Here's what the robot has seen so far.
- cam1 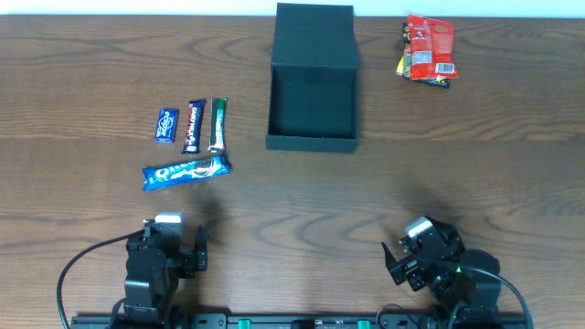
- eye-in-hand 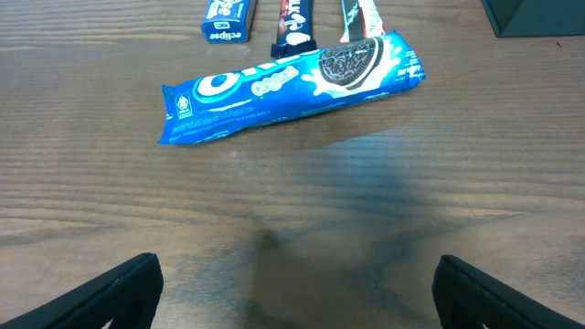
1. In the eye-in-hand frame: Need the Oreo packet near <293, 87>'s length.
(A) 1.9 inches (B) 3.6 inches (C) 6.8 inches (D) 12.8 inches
C
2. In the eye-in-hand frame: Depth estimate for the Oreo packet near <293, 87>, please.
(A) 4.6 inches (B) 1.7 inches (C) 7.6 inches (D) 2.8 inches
C
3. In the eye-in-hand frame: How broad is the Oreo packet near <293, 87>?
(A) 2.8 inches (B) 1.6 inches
B
